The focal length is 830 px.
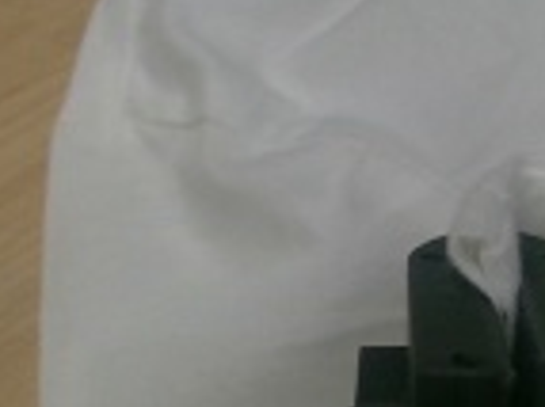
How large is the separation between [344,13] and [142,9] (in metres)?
0.044

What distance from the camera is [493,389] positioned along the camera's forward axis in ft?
0.244

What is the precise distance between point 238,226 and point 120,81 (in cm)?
4.8

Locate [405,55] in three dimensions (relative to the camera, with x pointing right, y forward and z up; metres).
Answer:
(0.026, 0.157, 0.028)

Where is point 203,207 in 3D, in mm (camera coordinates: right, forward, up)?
(-12, 152, -1)

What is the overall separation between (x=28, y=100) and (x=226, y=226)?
0.198 feet

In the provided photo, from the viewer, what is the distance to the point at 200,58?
170 mm

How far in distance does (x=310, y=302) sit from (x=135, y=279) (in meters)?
0.034

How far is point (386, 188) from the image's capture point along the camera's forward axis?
0.137 meters

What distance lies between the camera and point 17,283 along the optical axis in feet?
0.528

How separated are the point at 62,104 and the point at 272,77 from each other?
46mm

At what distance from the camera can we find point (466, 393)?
74 millimetres

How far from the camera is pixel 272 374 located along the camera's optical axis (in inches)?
4.99

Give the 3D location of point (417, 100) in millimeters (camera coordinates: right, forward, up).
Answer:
(27, 150, 19)

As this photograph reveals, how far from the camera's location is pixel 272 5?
17.1 cm

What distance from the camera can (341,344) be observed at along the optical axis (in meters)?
0.125

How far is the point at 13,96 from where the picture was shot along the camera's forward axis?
0.602ft

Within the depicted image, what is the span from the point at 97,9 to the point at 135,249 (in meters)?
0.063
